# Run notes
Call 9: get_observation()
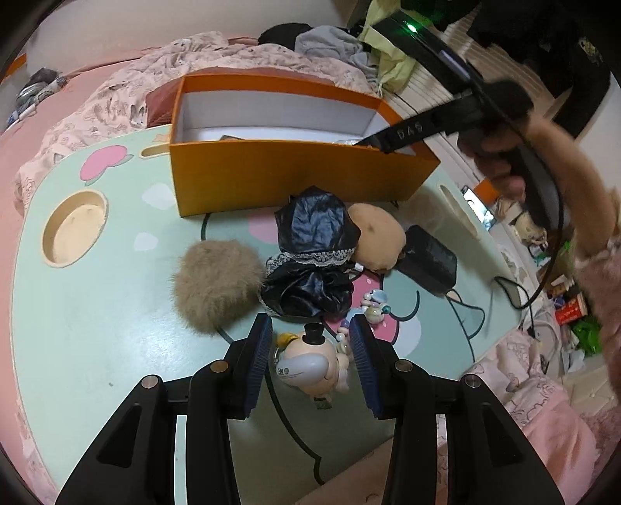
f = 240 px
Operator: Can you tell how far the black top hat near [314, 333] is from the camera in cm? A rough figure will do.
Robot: The black top hat near [314, 333] sits about 12 cm away.
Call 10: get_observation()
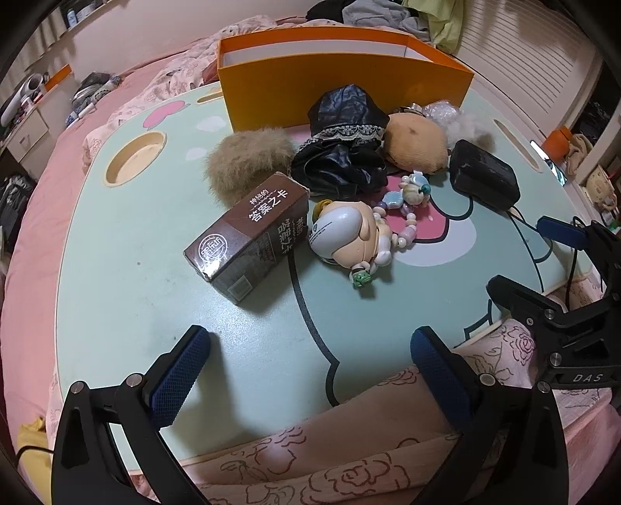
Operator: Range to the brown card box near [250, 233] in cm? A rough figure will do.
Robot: It's 9 cm away.
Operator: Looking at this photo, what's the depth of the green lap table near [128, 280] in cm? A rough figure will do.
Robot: Maybe 12 cm.
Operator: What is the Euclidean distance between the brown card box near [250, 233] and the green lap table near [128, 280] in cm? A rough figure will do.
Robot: It's about 10 cm.
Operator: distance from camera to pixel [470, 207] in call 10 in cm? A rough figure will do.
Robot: Somewhere near 14 cm.
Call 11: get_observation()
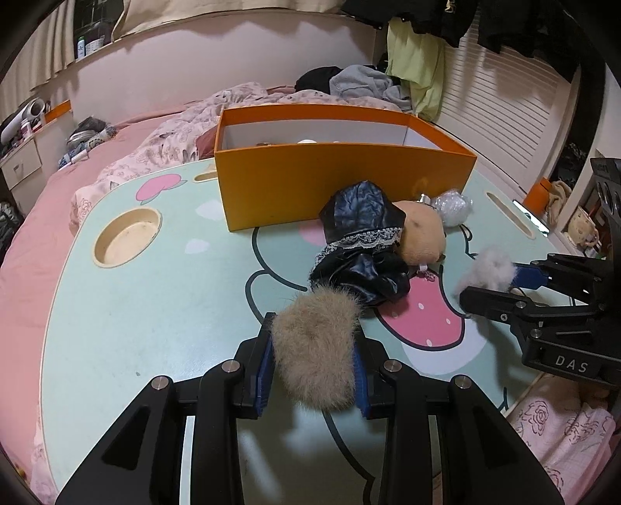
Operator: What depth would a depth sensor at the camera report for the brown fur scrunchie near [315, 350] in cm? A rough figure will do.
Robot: About 9 cm from the camera.
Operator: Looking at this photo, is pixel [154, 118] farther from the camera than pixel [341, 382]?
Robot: Yes.
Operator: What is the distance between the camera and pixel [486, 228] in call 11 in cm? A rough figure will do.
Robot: Estimated at 21 cm.
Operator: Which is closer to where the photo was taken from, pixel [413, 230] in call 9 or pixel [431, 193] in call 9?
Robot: Looks like pixel [413, 230] in call 9.
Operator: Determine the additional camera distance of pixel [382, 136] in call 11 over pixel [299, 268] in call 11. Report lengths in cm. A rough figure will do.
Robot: 12 cm more distance.
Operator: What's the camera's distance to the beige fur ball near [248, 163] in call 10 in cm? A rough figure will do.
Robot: About 12 cm.
